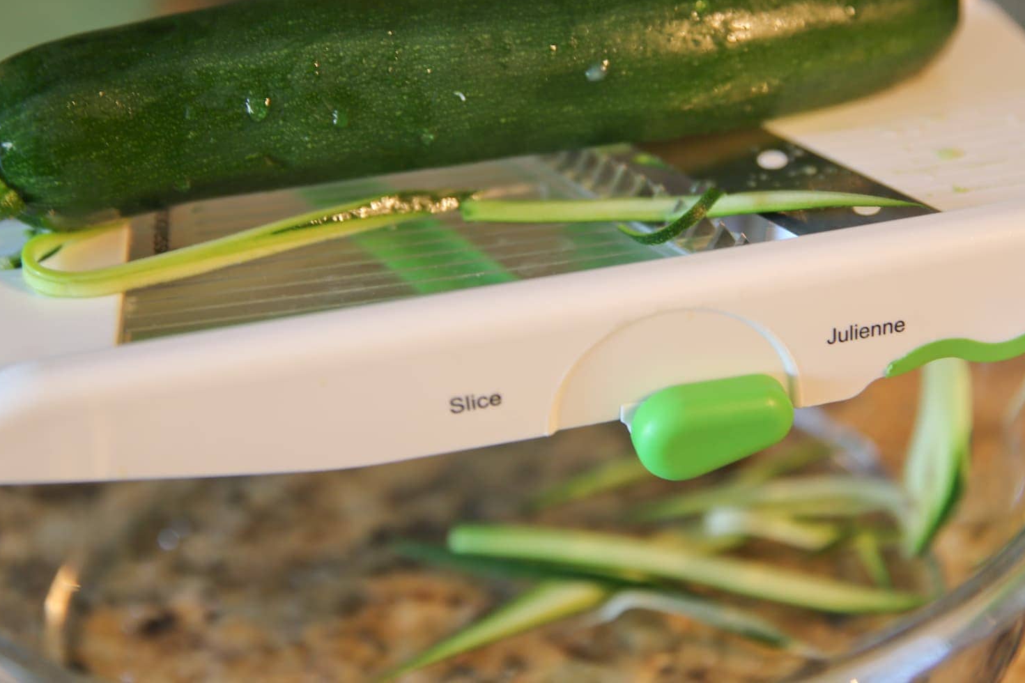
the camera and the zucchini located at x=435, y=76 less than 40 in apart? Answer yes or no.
yes

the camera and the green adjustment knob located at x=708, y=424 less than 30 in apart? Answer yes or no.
yes

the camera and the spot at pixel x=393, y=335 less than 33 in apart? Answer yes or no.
yes

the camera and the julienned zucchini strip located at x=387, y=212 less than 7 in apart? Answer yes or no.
no

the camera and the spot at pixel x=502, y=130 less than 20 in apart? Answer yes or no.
yes

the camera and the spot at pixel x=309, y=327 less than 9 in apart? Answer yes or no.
no

